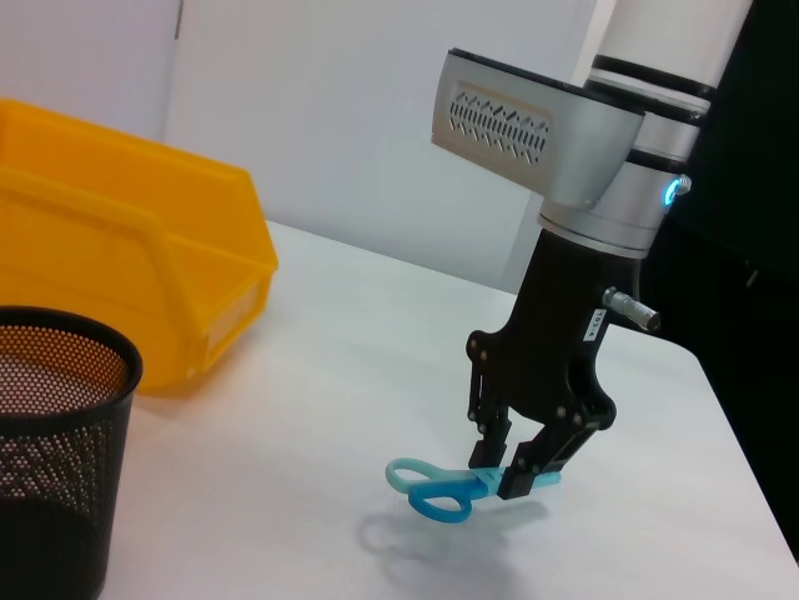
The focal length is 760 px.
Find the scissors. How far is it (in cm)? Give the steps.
Pixel: (465, 486)
Edges: (393, 487), (487, 496)
Span in pixels = √((487 - 393)² + (496 - 487)²) = 94 px
True span ≈ 5.1 cm
Depth = focal length × true span / span in pixels = 760 × 5.1 / 94 = 41.2 cm
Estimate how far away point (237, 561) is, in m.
0.354
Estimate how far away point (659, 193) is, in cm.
31.1
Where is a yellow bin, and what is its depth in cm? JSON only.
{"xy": [134, 234], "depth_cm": 40.4}
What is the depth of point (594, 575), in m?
0.408
